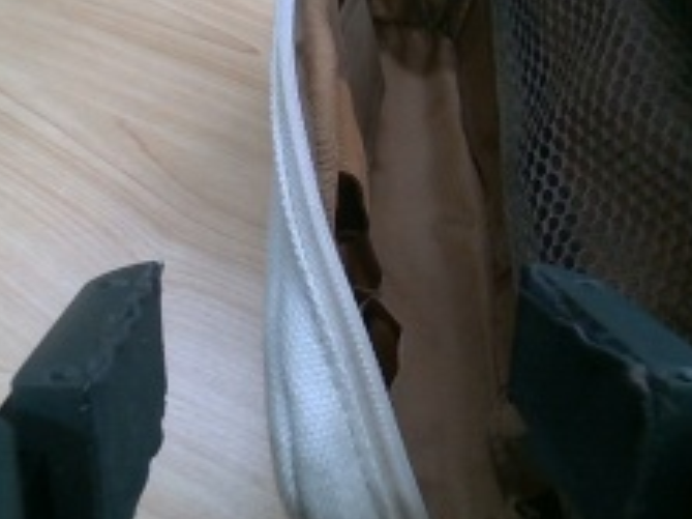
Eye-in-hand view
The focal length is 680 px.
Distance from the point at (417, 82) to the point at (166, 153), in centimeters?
About 9.6 cm.
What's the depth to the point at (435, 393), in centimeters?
The point at (435, 393) sits about 19.5 cm away.
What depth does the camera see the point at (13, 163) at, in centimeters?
About 22.9 cm from the camera.
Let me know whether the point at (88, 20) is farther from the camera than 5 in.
yep
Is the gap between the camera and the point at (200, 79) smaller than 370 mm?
yep
